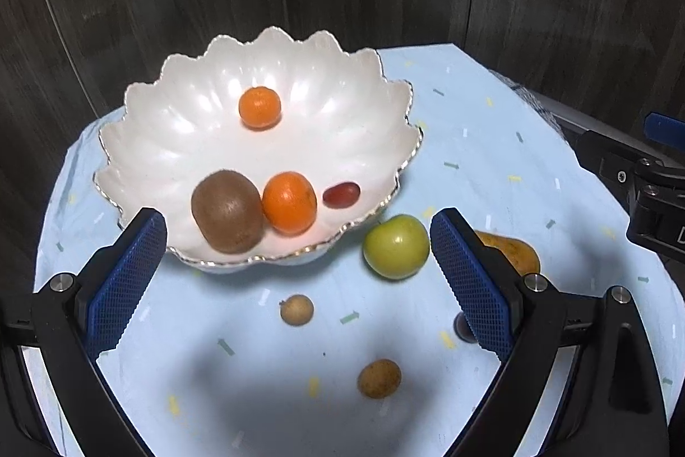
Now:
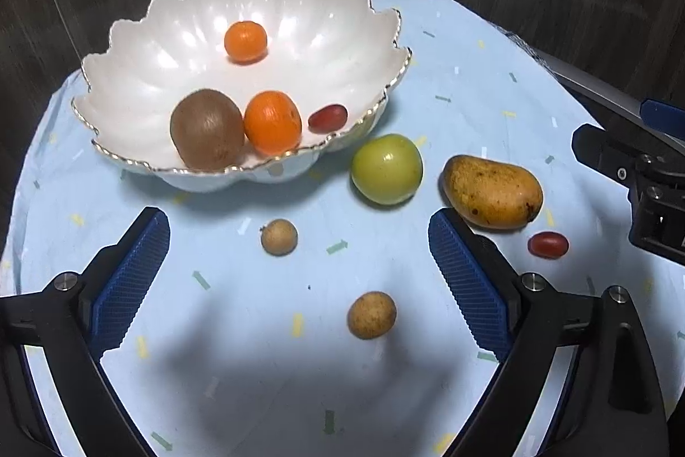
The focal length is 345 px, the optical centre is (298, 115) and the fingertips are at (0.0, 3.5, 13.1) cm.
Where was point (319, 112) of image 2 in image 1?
[333, 189]
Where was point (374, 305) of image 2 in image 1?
[382, 373]
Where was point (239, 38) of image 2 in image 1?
[253, 106]
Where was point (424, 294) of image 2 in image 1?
[426, 356]
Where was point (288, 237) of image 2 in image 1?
[306, 311]
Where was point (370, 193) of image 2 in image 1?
[381, 268]
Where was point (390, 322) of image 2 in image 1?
[396, 385]
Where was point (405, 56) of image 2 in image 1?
[416, 137]
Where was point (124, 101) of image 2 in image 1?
[142, 168]
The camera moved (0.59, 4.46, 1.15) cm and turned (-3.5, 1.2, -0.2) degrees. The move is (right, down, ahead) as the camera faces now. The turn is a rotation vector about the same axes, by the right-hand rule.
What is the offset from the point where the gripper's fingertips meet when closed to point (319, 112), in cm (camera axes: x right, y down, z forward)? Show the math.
In image 1: (333, 189)
Lens distortion: small
Corrected for the turn = (333, 189) rotated by (3.5, -1.2, 0.2) degrees = (325, 167)
Parallax in y = 167 - 112 = 55 px
Pixels from centre = 167 - 115 = 52 px
Depth = (focal length · move down - pixels from centre · move ahead) / parallax = (345 · 4.46 - 52 · 1.15) / 55 = (1538.7 - 59.8) / 55 = 1478.9 / 55 = 26.9 cm
Right of the camera = (x - centre x) · depth / focal length = (319 - 298) · 26.9 / 345 = 1.6 cm
Down from the camera = (y - centre y) · depth / focal length = (112 - 115) · 26.9 / 345 = -0.2 cm
From the fingertips = (right, down, depth) - fingertips = (1.6, -0.2, 26.9) - (0.0, 3.5, 13.1) = (1.6, -3.7, 13.8) cm
Between the fingers? no
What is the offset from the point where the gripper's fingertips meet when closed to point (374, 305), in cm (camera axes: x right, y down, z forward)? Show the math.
In image 1: (382, 373)
Lens distortion: too large to triangulate
Depth by eye ≈ 15.9 cm
Right of the camera ≈ 4.0 cm
Down from the camera ≈ 10.0 cm
From the fingertips = (right, down, depth) - fingertips = (4.0, 10.0, 15.9) - (0.0, 3.5, 13.1) = (4.0, 6.5, 2.8) cm
Between the fingers? no
